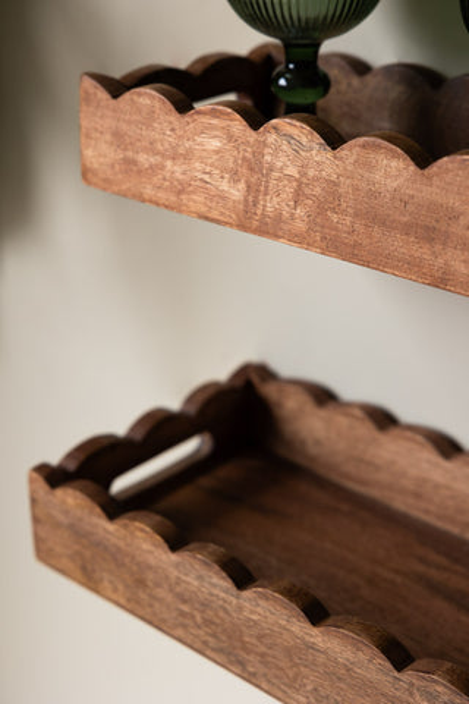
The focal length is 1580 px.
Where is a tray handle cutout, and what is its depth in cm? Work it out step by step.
Location: (161, 467)
Edges: (112, 495), (213, 440)
Span in the image = √((213 − 112)² + (495 − 440)²) = 115 px
Real span ≈ 7.8 cm
Distance from the camera = focal length × real span ÷ span in the image = 1580 × 7.8 ÷ 115 = 107.2 cm
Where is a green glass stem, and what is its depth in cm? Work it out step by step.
Location: (301, 78)
Edges: (299, 112), (301, 44)
Span in the image = √((301 − 299)² + (112 − 44)²) = 68 px
Real span ≈ 3.7 cm
Distance from the camera = focal length × real span ÷ span in the image = 1580 × 3.7 ÷ 68 = 86.0 cm
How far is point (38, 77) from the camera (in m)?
1.118
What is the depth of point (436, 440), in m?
0.964
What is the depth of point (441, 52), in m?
0.905
